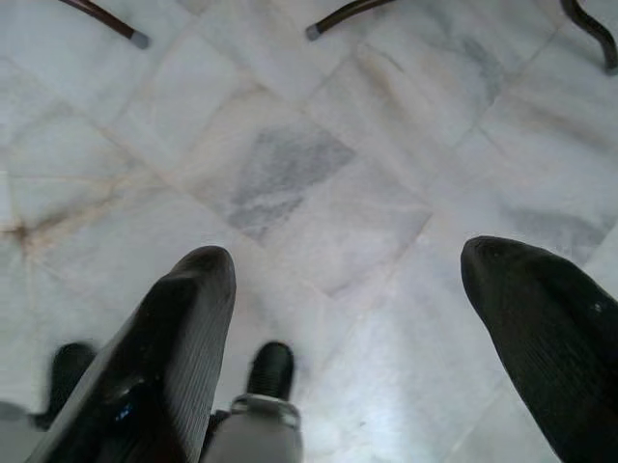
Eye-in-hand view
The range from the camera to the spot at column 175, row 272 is 8.1 centimeters.
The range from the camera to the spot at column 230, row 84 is 76.4 centimeters.
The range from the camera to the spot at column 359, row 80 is 78.9 centimeters.
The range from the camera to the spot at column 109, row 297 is 67.0 centimeters.
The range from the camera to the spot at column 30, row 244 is 68.0 centimeters.
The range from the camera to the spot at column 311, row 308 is 68.6 centimeters.
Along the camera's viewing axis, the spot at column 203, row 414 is 7.5 centimeters out.
